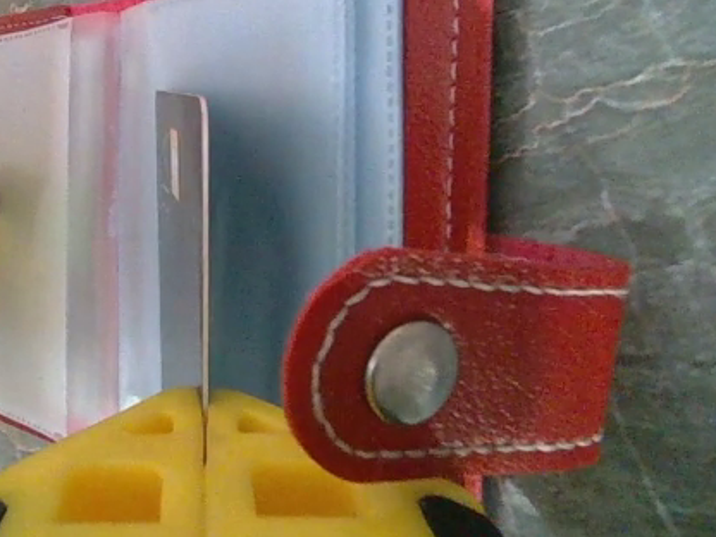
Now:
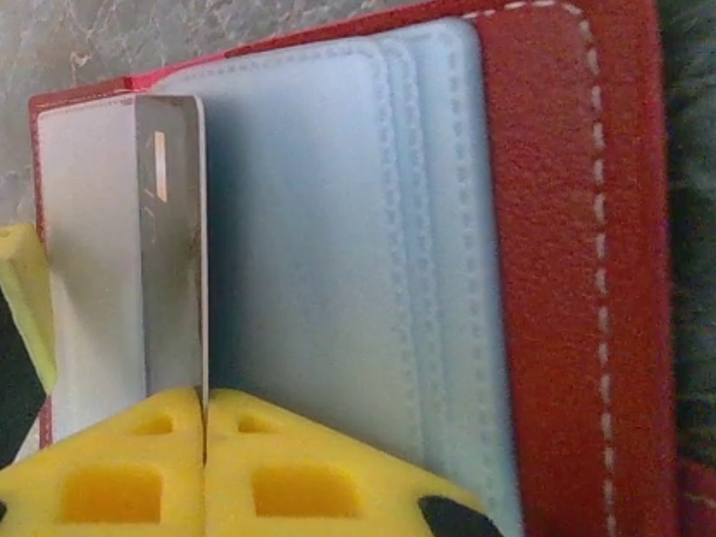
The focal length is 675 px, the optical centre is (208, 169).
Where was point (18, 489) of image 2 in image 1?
on the gripper
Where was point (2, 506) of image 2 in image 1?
on the gripper
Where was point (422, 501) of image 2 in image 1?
on the gripper
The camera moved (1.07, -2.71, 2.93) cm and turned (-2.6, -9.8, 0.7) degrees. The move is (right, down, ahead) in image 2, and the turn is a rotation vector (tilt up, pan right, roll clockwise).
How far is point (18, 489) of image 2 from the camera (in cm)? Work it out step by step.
Match in image 1: it moves with the camera, so can't triangulate
Depth ≈ 6.5 cm
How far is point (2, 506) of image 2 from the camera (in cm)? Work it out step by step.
Match in image 1: it moves with the camera, so can't triangulate
Depth ≈ 6.3 cm
